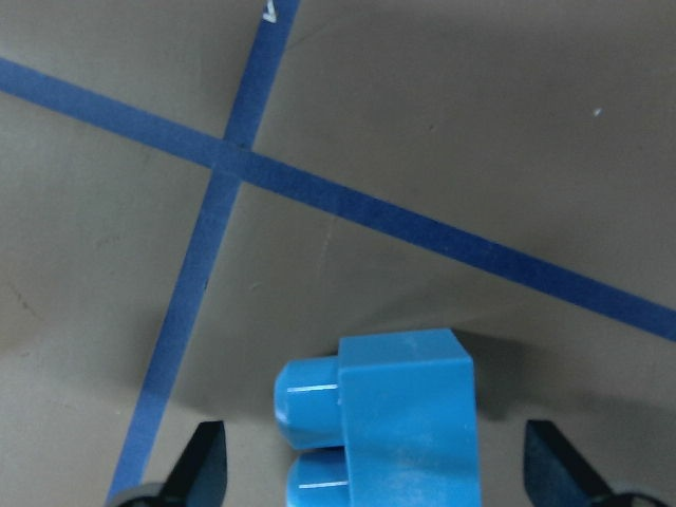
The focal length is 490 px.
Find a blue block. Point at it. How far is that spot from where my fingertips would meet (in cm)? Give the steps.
Where the fingertips would meet: pixel (378, 431), depth ≈ 16.0 cm
Blue block: pixel (391, 401), depth ≈ 13.8 cm
Forward = object depth - fingertip depth = 13.8 - 16.0 = -2.2 cm
Right of the fingertips ≈ 0.2 cm
Down from the fingertips ≈ -1.6 cm
Distance = √(forward² + right² + down²) = √((-2.2)² + 0.2² + (-1.6)²) = 2.7 cm
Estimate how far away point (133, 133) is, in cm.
15.9
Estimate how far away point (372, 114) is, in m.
0.16
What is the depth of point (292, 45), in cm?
15.6
